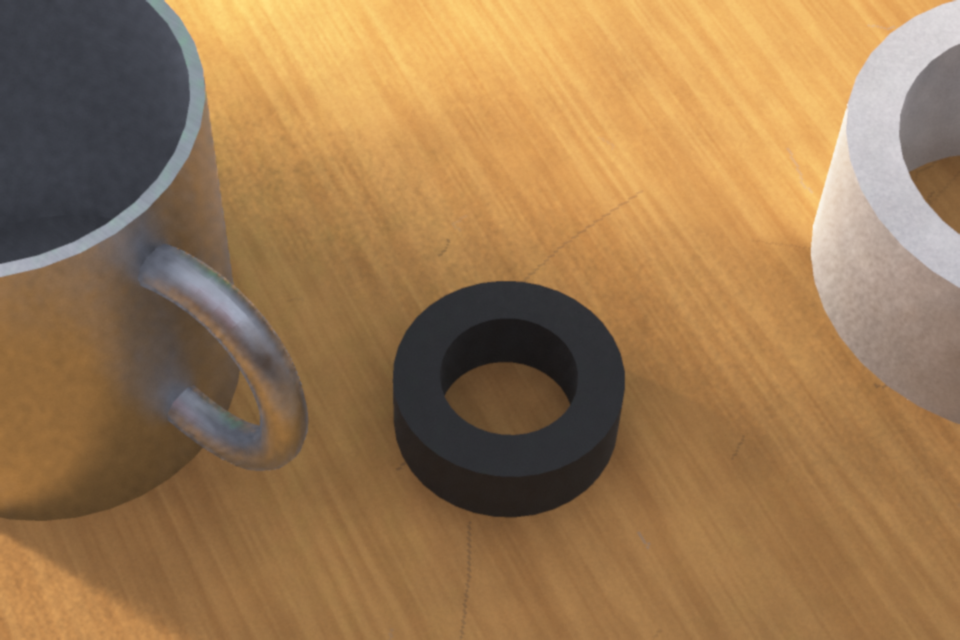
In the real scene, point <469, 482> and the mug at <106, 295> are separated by 9.8 cm, point to point.
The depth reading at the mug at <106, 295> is 37.3 cm.
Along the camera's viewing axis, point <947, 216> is 48.9 cm out.
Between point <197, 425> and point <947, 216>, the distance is 20.4 cm.
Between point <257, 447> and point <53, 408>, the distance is 4.3 cm.
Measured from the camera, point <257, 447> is 40.0 cm away.
